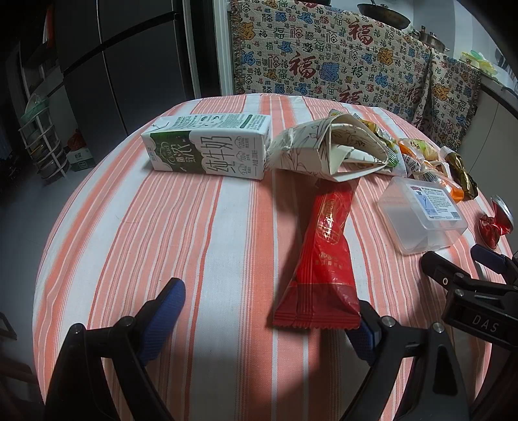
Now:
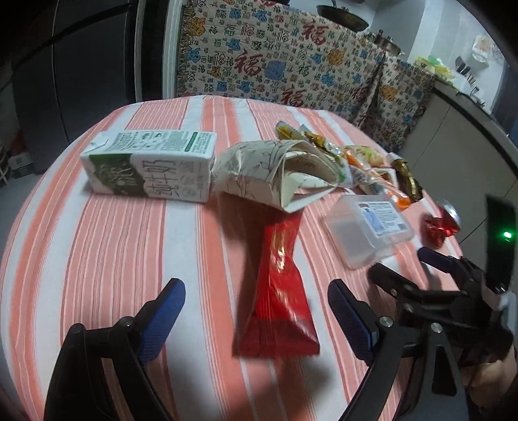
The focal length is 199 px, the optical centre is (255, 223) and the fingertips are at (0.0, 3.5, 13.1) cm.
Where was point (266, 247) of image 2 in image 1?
[315, 214]
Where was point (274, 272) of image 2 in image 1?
[320, 236]
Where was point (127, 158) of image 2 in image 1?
[186, 135]
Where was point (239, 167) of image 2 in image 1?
[291, 142]
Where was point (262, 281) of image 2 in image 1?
[307, 246]
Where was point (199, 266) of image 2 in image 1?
[248, 234]
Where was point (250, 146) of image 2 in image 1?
[302, 125]
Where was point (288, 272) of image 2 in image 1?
[335, 239]
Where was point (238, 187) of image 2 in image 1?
[290, 160]
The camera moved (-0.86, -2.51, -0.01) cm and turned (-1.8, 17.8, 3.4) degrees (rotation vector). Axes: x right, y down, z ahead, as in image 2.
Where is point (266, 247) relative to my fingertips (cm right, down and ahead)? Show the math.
In image 1: (315, 214)
Lens distortion: small
Corrected for the turn = (315, 214) rotated by (1.8, -17.8, -3.4) degrees = (251, 207)
Parallax in y = 207 - 247 = -40 px
Pixels from centre = 207 - 223 = -16 px
Depth = (focal length * move down - pixels from centre * move ahead) / parallax = (199 * (-2.51) - (-16) * (-0.01)) / (-40) = (-499.49 - 0.16) / (-40) = -499.65 / (-40) = 12.5 cm
Right of the camera = (x - centre x) * depth / focal length = (266 - 255) * 12.5 / 199 = 0.7 cm
Down from the camera = (y - centre y) * depth / focal length = (247 - 223) * 12.5 / 199 = 1.5 cm
Offset = (right, down, depth) - fingertips = (0.7, 1.5, 12.5) - (0.0, 3.5, 13.1) = (0.7, -2.0, -0.6) cm
Between the fingers? no
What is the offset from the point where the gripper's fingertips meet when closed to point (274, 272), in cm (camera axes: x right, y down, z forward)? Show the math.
In image 1: (320, 236)
Lens distortion: small
Corrected for the turn = (320, 236) rotated by (1.8, -17.8, -3.4) degrees = (256, 227)
Parallax in y = 227 - 272 = -45 px
Pixels from centre = 227 - 223 = 4 px
Depth = (focal length * move down - pixels from centre * move ahead) / parallax = (199 * (-2.51) - 4 * (-0.01)) / (-45) = (-499.49 - (-0.04)) / (-45) = -499.45 / (-45) = 11.1 cm
Right of the camera = (x - centre x) * depth / focal length = (274 - 255) * 11.1 / 199 = 1.1 cm
Down from the camera = (y - centre y) * depth / focal length = (272 - 223) * 11.1 / 199 = 2.7 cm
Offset = (right, down, depth) - fingertips = (1.1, 2.7, 11.1) - (0.0, 3.5, 13.1) = (1.1, -0.8, -2.0) cm
Between the fingers? maybe
